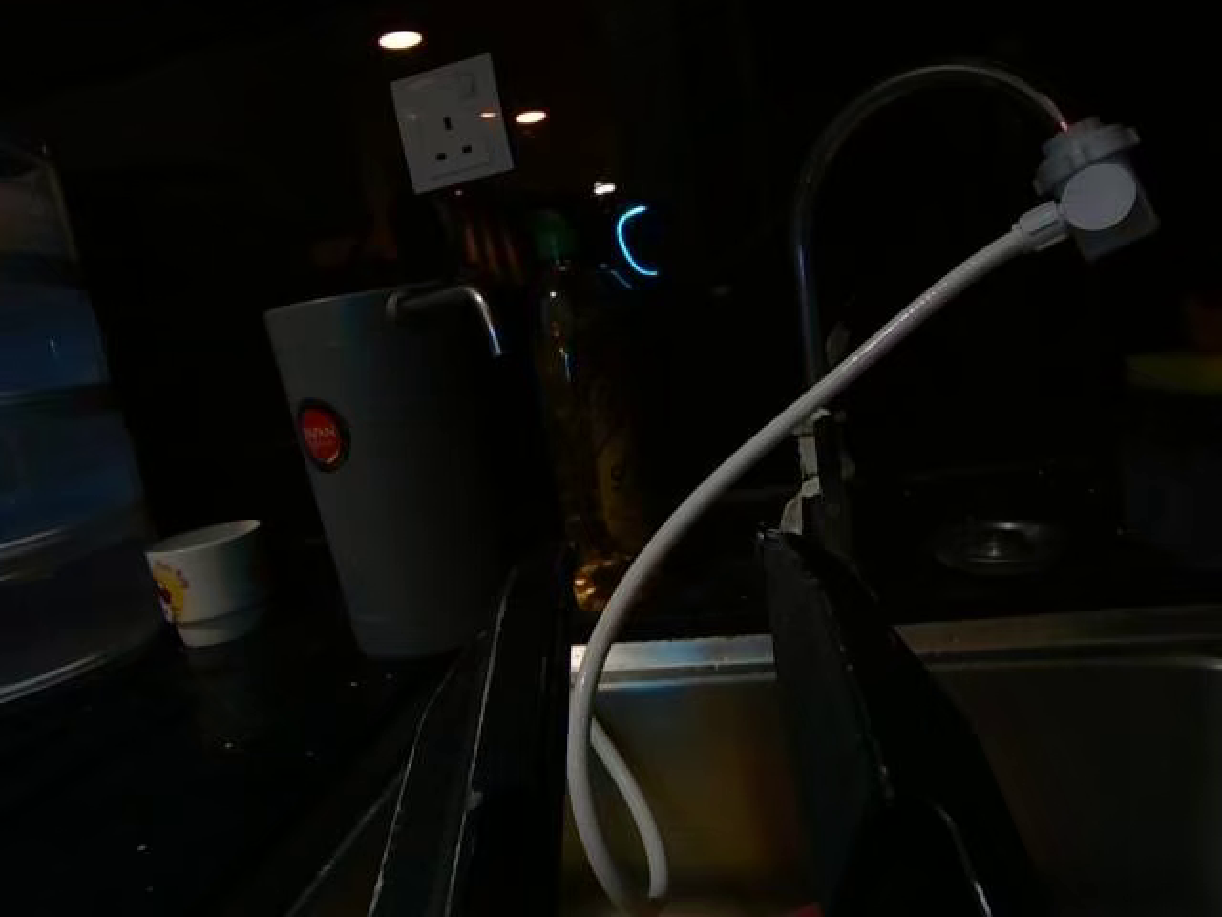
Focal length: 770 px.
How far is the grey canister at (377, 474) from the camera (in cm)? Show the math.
Physical size: about 12.2 cm
Endpoints: (314, 491), (494, 444)
Apparent size = sqrt((494 - 314)^2 + (491 - 444)^2) = 186 px
Distance = focal length * physical size / apparent size = 770 * 12.2 / 186 = 50.5 cm
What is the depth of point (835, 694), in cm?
7.7
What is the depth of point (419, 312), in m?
0.472
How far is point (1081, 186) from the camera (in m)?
0.347
